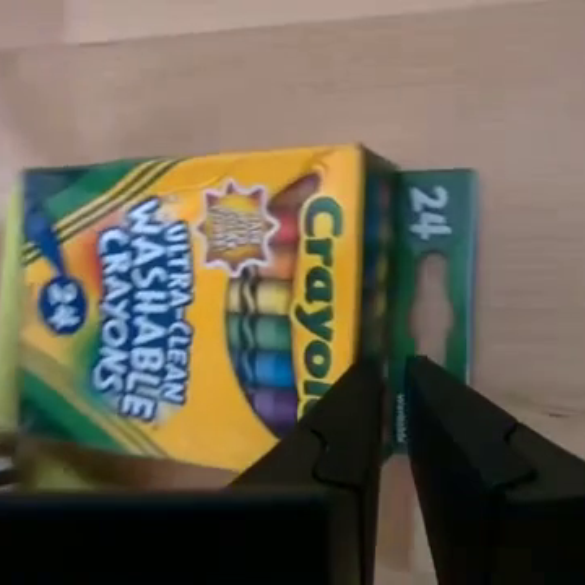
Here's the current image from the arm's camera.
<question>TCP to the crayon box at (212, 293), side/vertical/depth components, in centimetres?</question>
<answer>left 4.1, up 1.3 and forward 1.5</answer>
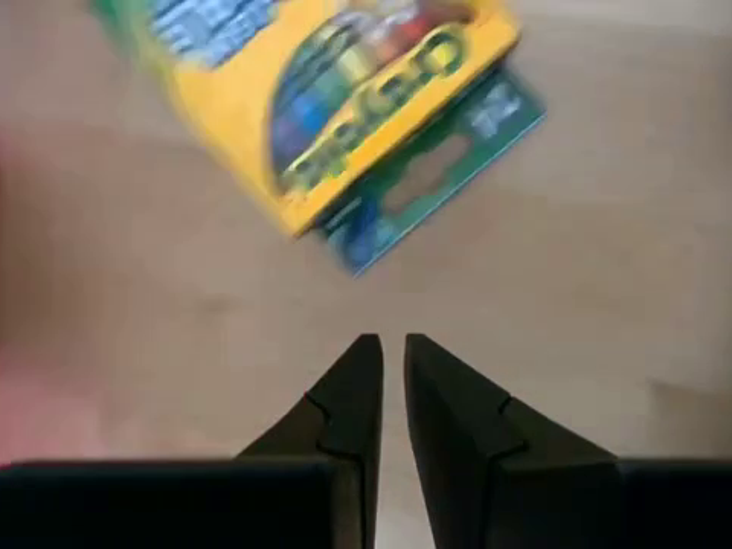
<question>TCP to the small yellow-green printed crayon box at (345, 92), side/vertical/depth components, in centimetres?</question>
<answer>left 1.2, up 5.4 and forward 2.8</answer>
